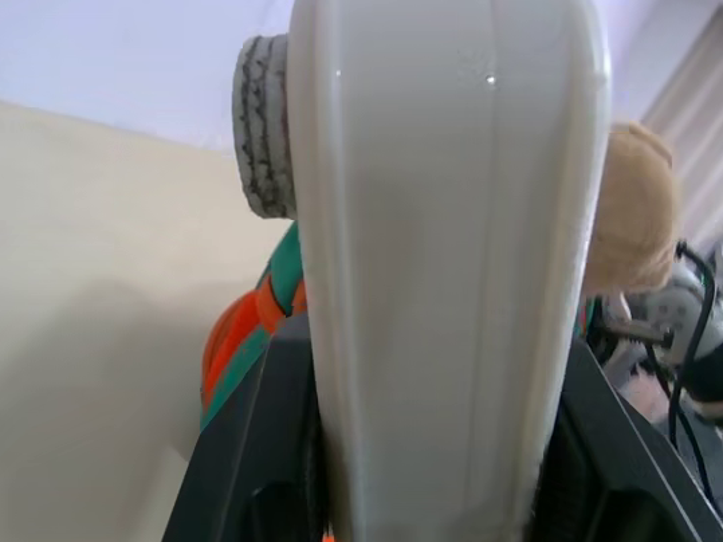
Give the depth of the spot at pixel (x=436, y=185) relative to the camera. [cm] Just the number. -> 5.7
How far back from the lens is the white box at pixel (x=444, y=271)? [cm] Just the number. -> 5.7
What's the distance to the spot at pixel (x=718, y=332) from the camera position? [cm] Just the number. -> 35.0
what depth is the spot at pixel (x=543, y=416) at
[cm] Just the number. -> 6.0
